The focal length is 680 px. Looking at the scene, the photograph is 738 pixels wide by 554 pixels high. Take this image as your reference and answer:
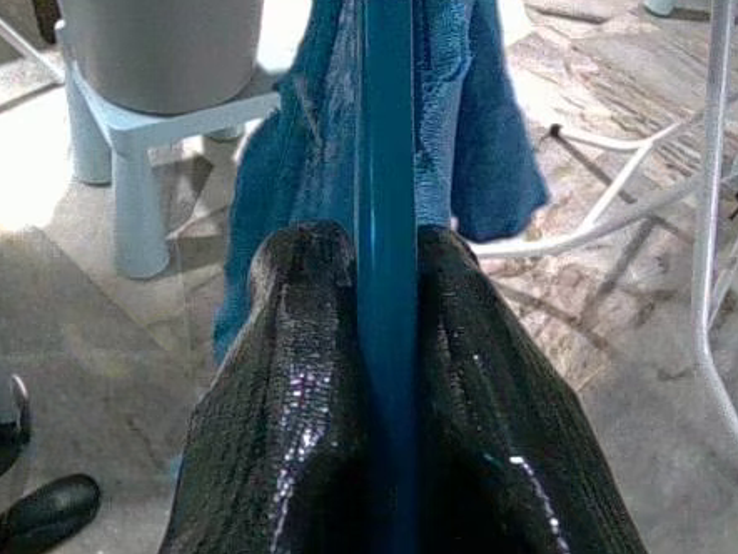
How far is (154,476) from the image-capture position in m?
0.88

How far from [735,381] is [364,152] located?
46.99 inches

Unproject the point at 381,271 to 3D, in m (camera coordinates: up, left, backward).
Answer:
(0.001, -0.001, -0.072)

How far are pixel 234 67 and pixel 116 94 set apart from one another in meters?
0.16

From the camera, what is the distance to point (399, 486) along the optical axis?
66 millimetres

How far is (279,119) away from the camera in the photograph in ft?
0.60

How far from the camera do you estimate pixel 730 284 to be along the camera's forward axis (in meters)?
1.23

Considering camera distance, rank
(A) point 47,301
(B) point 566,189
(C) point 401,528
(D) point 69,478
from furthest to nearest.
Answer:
(B) point 566,189
(A) point 47,301
(D) point 69,478
(C) point 401,528

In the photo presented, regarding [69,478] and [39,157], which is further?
[39,157]

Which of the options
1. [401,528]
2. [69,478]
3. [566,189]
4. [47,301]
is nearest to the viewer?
[401,528]

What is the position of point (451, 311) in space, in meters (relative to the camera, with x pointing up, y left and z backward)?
(-0.003, -0.008, -0.071)

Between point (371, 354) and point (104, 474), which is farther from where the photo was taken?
point (104, 474)

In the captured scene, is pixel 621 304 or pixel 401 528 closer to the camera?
pixel 401 528

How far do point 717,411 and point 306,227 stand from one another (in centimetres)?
114.5

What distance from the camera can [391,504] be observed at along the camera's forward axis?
66 millimetres

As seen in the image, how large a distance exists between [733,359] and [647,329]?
0.14 meters

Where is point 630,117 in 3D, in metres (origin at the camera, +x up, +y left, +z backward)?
(0.358, -0.585, -1.513)

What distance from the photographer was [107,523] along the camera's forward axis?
839 mm

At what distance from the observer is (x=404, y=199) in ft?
0.25

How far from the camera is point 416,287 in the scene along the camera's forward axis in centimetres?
7.3

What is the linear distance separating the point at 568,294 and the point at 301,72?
3.498ft

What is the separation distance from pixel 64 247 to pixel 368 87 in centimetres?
110.8

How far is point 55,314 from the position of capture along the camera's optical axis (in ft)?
3.29
